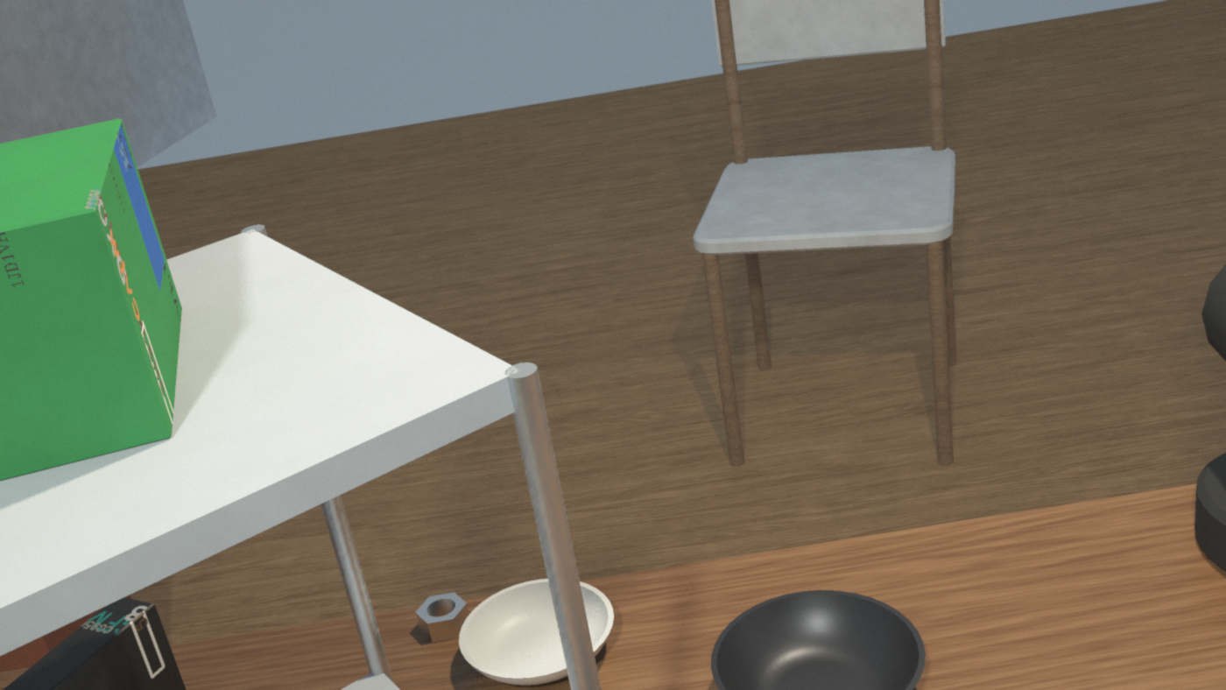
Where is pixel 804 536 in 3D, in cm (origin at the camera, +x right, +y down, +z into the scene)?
(32.4, 32.4, 228.6)

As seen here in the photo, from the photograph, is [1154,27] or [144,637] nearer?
[144,637]

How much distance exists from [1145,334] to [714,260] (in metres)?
1.00

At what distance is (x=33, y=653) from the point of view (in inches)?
69.93

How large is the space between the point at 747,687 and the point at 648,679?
0.06 metres

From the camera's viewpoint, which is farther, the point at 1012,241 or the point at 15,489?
the point at 1012,241

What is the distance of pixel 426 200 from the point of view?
4201mm

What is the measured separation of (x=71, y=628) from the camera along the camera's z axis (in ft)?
6.08

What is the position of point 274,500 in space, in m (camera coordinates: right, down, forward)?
(-0.101, 0.046, 0.403)

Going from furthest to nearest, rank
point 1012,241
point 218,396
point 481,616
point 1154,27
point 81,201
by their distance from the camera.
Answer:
point 1154,27, point 1012,241, point 481,616, point 218,396, point 81,201

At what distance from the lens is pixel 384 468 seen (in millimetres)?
423

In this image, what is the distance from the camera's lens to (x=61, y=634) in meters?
1.82

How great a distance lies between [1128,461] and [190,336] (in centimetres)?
211.9

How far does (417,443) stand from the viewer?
0.43 m

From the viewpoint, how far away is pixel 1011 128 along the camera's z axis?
3.98 m

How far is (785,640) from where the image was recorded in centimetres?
70.3

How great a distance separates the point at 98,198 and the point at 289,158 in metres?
4.62

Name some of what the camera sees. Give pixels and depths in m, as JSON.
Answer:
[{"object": "nut", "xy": [442, 616], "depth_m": 0.761}]
